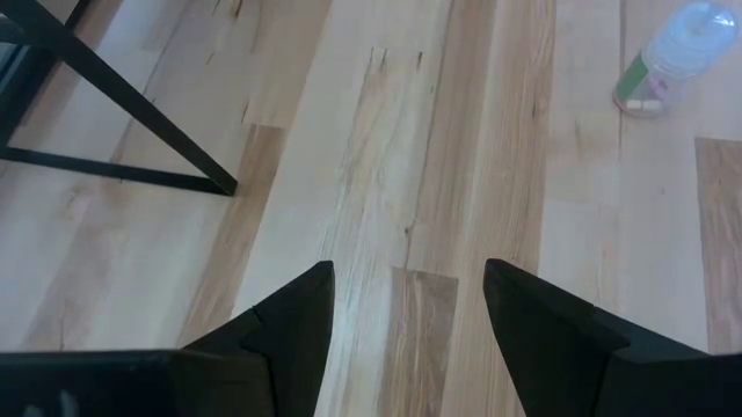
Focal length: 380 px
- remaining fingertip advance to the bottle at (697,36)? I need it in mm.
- 116 mm
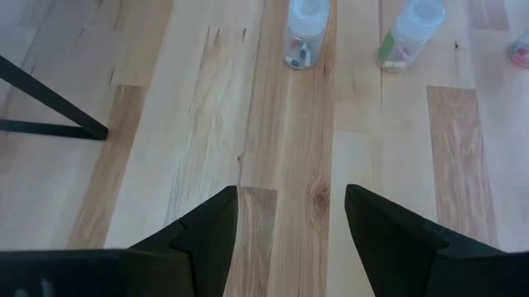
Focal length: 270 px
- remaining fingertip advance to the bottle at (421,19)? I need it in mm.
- 133 mm
